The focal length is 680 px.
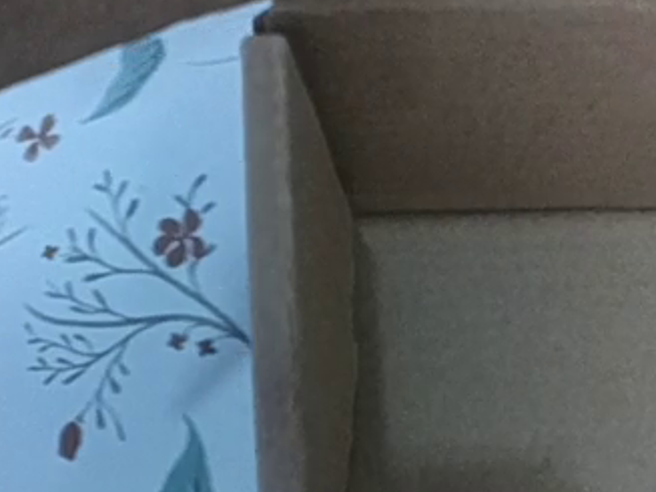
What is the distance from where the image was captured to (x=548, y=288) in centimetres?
12.6

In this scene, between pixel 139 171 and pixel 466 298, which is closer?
pixel 466 298

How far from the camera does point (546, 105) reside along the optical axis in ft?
0.332

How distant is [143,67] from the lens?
0.534 ft

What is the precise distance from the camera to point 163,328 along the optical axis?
141 mm

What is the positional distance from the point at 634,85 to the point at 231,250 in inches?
3.42

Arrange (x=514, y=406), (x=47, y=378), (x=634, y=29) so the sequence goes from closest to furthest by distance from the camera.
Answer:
1. (x=634, y=29)
2. (x=514, y=406)
3. (x=47, y=378)

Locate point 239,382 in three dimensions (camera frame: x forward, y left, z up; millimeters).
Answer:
(136, 18, -28)

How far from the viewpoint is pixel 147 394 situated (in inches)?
5.38

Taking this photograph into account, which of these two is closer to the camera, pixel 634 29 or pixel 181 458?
pixel 634 29

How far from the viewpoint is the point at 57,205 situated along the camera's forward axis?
0.153m

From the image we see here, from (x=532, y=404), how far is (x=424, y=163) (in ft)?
0.158

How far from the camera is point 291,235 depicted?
0.071m

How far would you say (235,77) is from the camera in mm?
159

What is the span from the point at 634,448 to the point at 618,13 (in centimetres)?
7.9

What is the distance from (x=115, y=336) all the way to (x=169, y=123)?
51mm

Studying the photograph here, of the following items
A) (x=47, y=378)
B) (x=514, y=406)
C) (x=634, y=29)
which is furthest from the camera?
(x=47, y=378)

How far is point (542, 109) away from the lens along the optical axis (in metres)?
0.102

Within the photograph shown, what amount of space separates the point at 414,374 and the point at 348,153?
0.138 feet

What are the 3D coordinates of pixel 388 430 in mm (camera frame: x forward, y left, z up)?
(119, -11, -33)

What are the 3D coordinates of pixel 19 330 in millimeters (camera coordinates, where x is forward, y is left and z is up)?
(145, 71, -18)

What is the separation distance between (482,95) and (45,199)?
10.7cm

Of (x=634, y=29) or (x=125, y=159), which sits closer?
(x=634, y=29)
